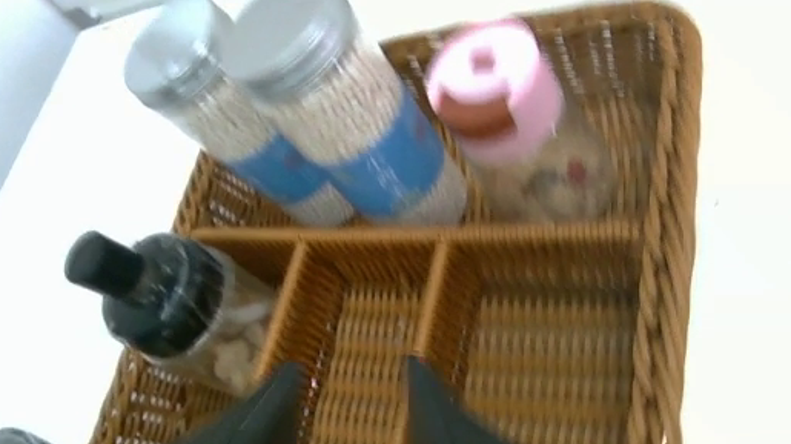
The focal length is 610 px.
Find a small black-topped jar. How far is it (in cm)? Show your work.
Location: (180, 303)
Edges: (66, 260), (263, 337)
Span in pixels = sqrt((263 - 66)**2 + (337 - 260)**2) = 212 px
Real span ~ 10.2 cm
Depth = focal length * real span / span in pixels = 610 * 10.2 / 212 = 29.3 cm
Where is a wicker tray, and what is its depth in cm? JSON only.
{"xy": [556, 326], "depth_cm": 29.3}
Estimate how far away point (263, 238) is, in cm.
33.9
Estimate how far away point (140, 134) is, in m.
0.563
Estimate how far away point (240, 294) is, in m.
0.300
